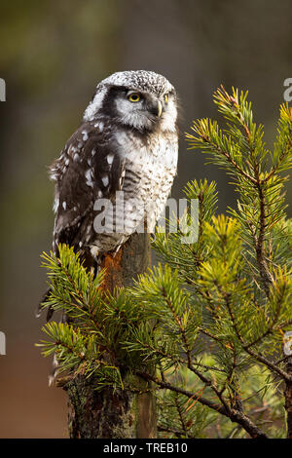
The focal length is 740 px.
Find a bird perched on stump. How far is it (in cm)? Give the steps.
Location: (117, 164)
Endpoints: (49, 314), (152, 72)
Apparent span = sqrt((152 - 49)^2 + (314 - 72)^2) = 263 px
Actual span: about 32.0 cm
Distance from the camera = focal length * actual span / apparent span = 740 * 32.0 / 263 = 90.0 cm
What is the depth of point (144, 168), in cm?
88.8
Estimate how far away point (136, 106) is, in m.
0.895
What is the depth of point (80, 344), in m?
0.674
